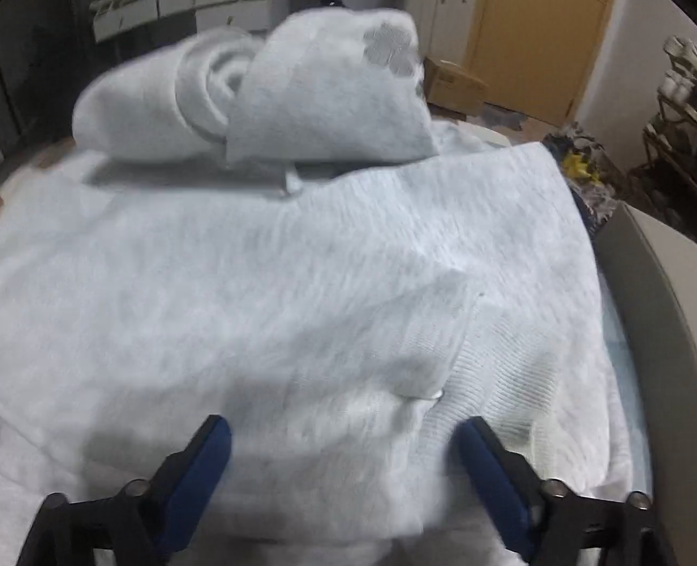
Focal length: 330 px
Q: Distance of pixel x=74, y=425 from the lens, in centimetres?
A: Approximately 11.7 cm.
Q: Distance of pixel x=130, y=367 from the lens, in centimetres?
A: Approximately 14.3 cm.
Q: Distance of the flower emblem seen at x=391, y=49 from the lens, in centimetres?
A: Approximately 17.3 cm.
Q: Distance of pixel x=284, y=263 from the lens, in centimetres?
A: Approximately 17.2 cm.
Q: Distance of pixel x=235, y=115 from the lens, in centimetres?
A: Approximately 18.1 cm.
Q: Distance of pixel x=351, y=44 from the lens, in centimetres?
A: Approximately 17.4 cm.
